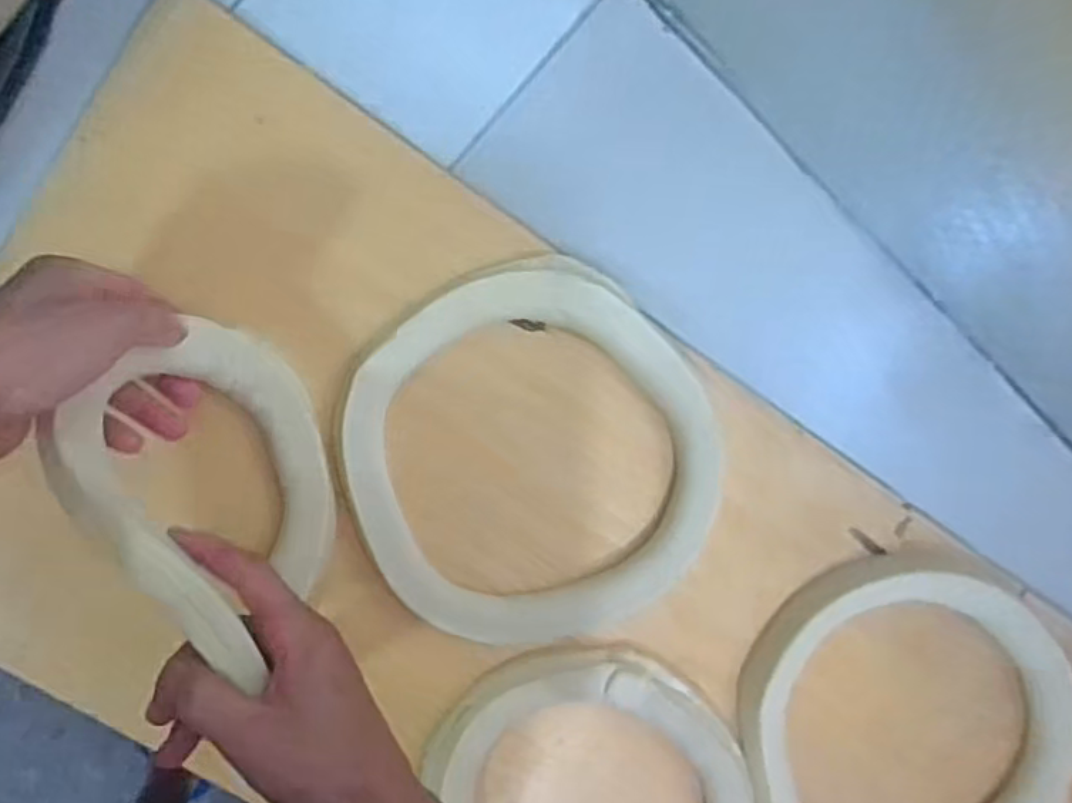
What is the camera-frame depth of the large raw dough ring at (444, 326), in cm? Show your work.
Edges: (530, 259), (530, 648)
Actual size parallel to the image plane ~ 24.3 cm
Size in the image = 648 - 259 = 389 px
Focal length ~ 860 px
Depth = focal length * actual size / size in the image = 860 * 24.3 / 389 = 53.7 cm
